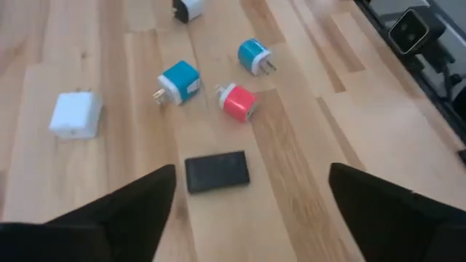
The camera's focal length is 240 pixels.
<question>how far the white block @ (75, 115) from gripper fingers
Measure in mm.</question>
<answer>About 229 millimeters</answer>
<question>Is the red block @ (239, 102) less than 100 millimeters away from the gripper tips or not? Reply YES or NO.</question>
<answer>NO</answer>
